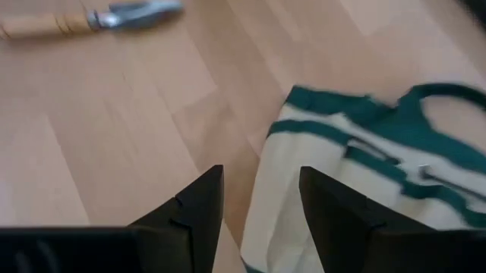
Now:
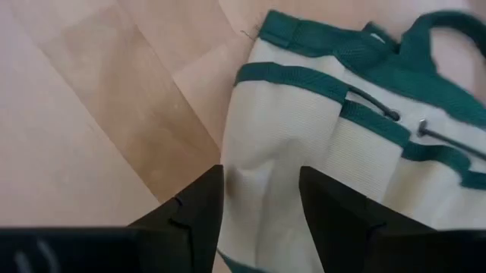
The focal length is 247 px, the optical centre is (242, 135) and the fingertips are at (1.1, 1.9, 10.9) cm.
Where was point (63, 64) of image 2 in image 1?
[182, 128]
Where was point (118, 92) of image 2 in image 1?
[211, 147]
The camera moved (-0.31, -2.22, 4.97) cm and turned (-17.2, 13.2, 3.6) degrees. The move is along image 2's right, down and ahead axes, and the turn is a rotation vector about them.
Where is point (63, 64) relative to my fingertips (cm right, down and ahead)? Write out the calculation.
Match in image 1: (182, 128)
Lens distortion: small
Corrected for the turn = (182, 128) rotated by (17.2, -13.2, -3.6) degrees = (108, 53)
Shift in x = 108 - 63 = 45 px
Pixels from centre = 108 - 242 = -134 px
Depth = (focal length * move right - pixels from centre * move ahead) / shift = (247 * (-0.31) - (-134) * 4.97) / 45 = (-76.57 - (-665.98)) / 45 = 589.41 / 45 = 13.1 cm
Right of the camera = (x - centre x) * depth / focal length = (63 - 242) * 13.1 / 247 = -9.5 cm
Down from the camera = (y - centre y) * depth / focal length = (64 - 135) * 13.1 / 247 = -3.8 cm
Offset = (right, down, depth) - fingertips = (-9.5, -3.8, 13.1) - (1.1, 1.9, 10.9) = (-10.6, -5.7, 2.2) cm
Would the fingertips close on that exact spot? no
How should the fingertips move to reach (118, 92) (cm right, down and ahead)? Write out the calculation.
Match in image 1: (211, 147)
Lens distortion: small
Corrected for the turn = (211, 147) rotated by (17.2, -13.2, -3.6) degrees = (146, 74)
Shift in x = 146 - 118 = 28 px
Pixels from centre = 146 - 242 = -96 px
Depth = (focal length * move right - pixels from centre * move ahead) / shift = (247 * (-0.31) - (-96) * 4.97) / 28 = (-76.57 - (-477.12)) / 28 = 400.55 / 28 = 14.3 cm
Right of the camera = (x - centre x) * depth / focal length = (118 - 242) * 14.3 / 247 = -7.2 cm
Down from the camera = (y - centre y) * depth / focal length = (92 - 135) * 14.3 / 247 = -2.5 cm
Offset = (right, down, depth) - fingertips = (-7.2, -2.5, 14.3) - (1.1, 1.9, 10.9) = (-8.3, -4.4, 3.4) cm
Would the fingertips close on that exact spot? no
